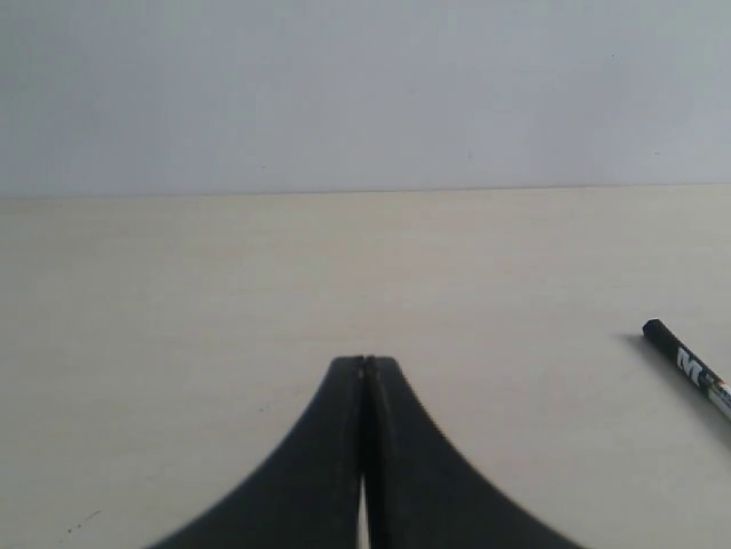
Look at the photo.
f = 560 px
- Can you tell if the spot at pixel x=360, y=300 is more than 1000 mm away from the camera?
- No.
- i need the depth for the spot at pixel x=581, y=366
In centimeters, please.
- ~41.5 cm.
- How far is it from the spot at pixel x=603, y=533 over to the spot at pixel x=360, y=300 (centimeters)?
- ~25.0 cm.
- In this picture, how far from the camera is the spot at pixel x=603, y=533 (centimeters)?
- ~29.9 cm.
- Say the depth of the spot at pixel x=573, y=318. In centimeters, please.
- ~46.6 cm.
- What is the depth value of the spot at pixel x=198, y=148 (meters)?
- ~0.651 m.
